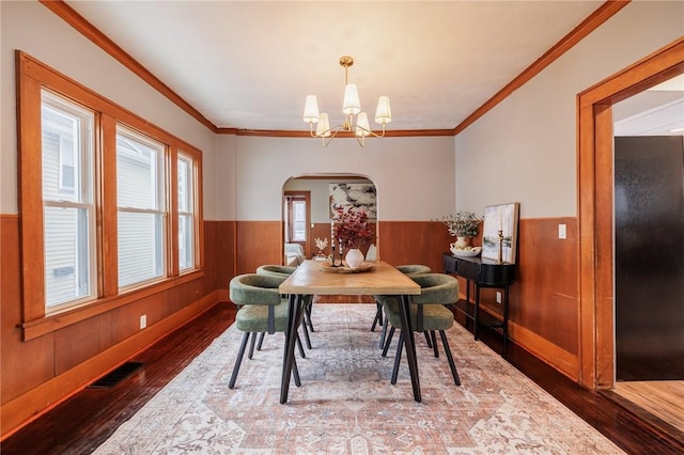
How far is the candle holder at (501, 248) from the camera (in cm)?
336.1
